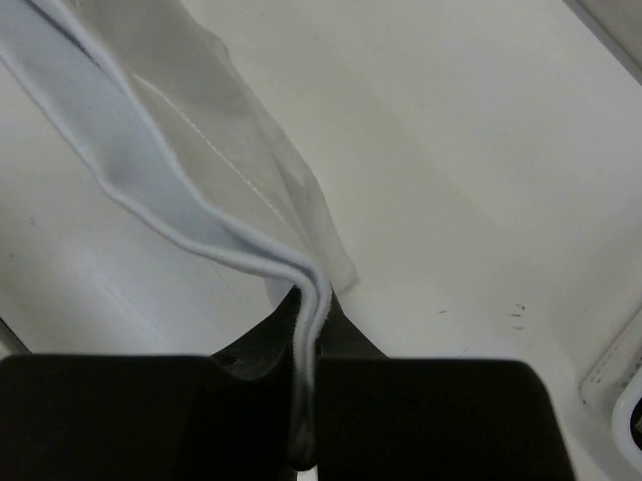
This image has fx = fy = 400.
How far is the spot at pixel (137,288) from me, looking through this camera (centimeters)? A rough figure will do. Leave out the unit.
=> 40
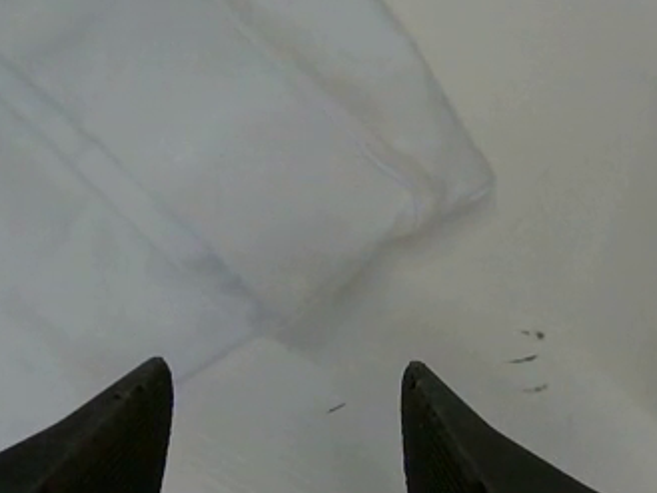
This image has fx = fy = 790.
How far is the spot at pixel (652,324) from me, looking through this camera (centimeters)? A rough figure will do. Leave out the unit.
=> 33
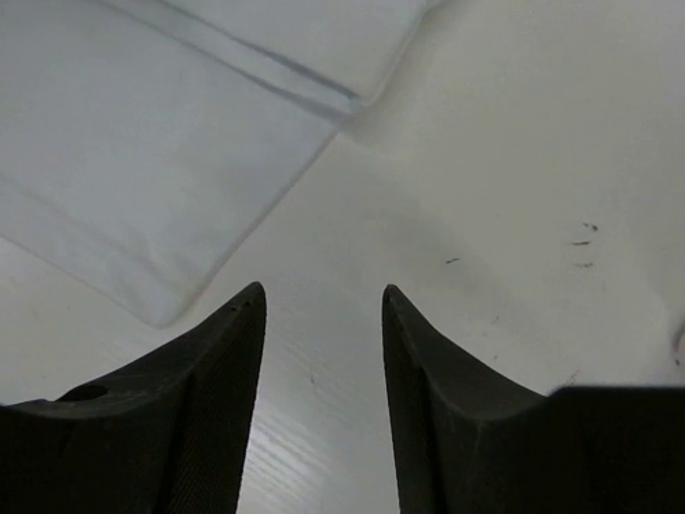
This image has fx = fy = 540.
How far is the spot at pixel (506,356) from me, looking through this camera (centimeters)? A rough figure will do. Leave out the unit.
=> 32
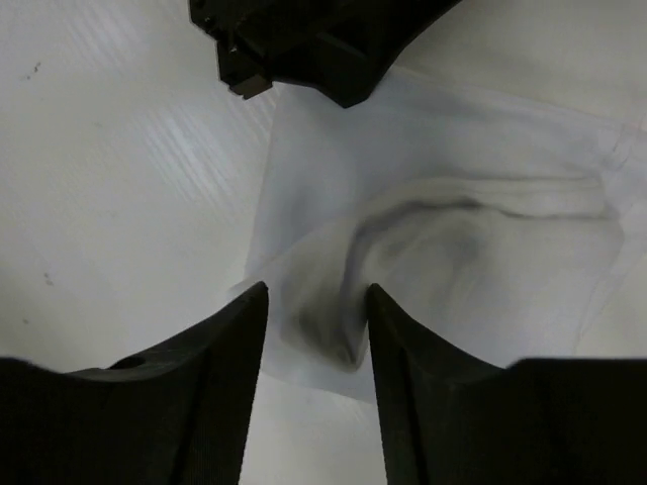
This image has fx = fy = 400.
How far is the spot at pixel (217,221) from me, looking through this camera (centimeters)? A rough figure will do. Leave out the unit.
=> 21
